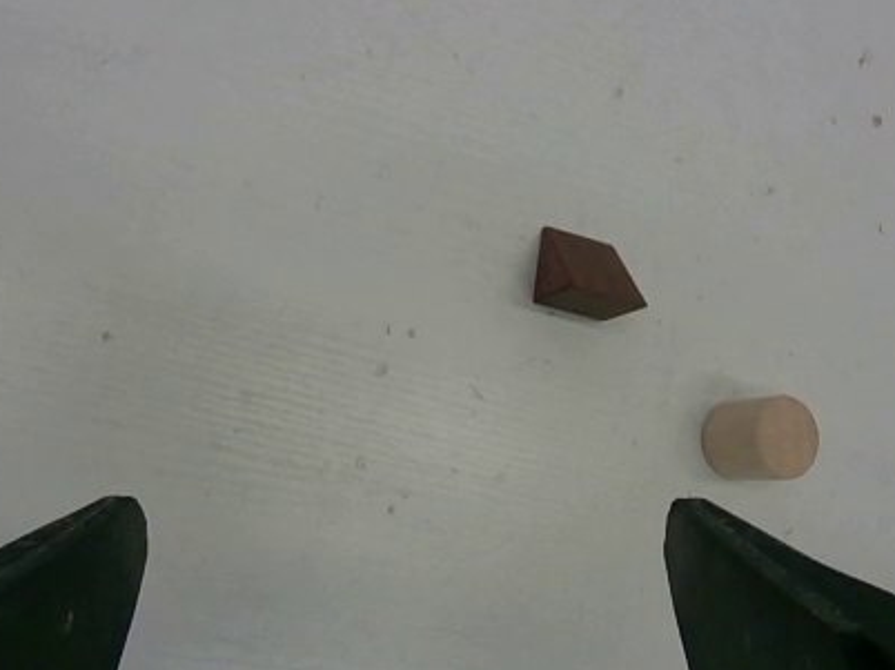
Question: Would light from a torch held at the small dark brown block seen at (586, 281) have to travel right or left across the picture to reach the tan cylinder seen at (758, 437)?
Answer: right

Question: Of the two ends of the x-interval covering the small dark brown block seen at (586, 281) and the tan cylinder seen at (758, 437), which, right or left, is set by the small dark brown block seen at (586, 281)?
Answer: left

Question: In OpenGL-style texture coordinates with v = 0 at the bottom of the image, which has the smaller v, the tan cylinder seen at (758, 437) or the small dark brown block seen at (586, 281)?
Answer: the tan cylinder

